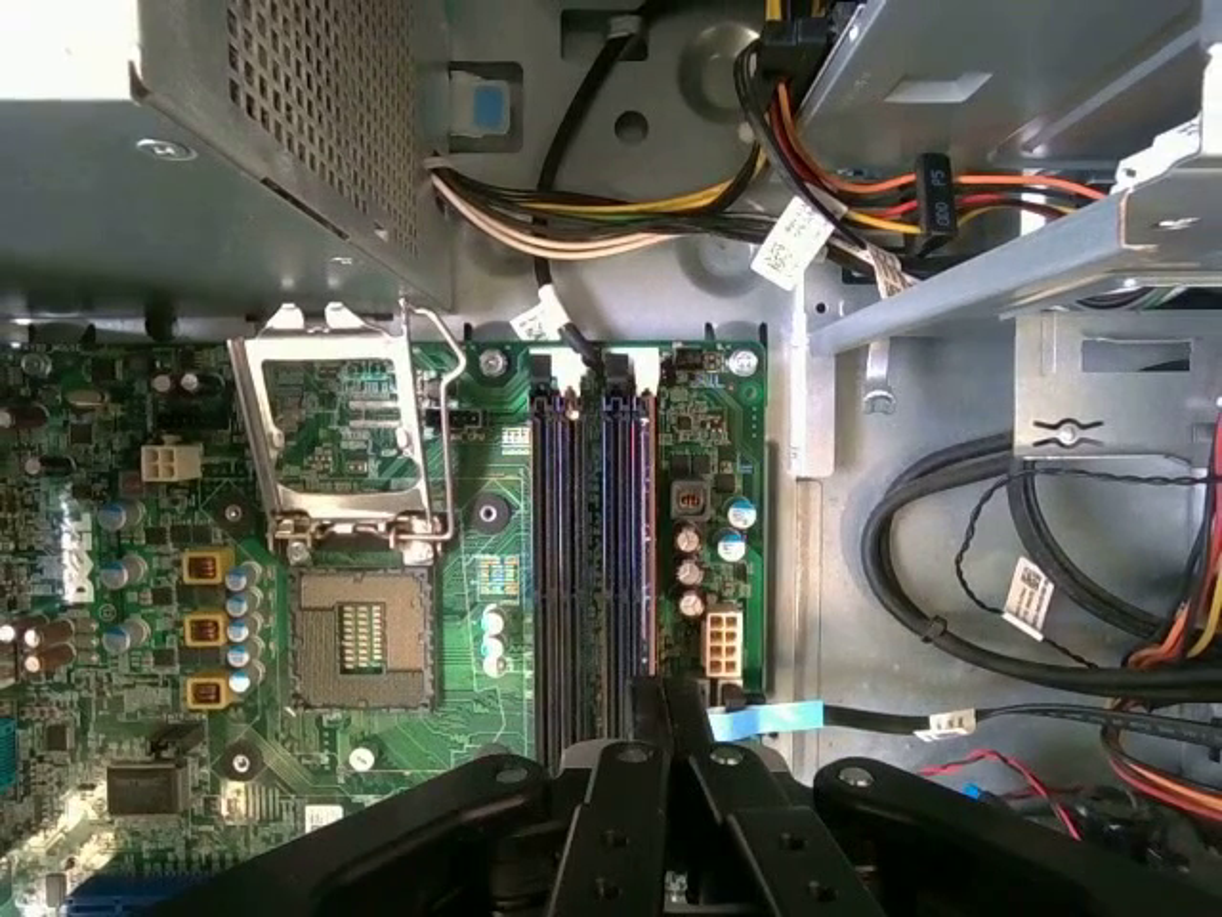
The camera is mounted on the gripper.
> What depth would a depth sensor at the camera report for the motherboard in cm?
22.0cm
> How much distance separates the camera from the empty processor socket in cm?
22.0cm
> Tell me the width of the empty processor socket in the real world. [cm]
3.8cm
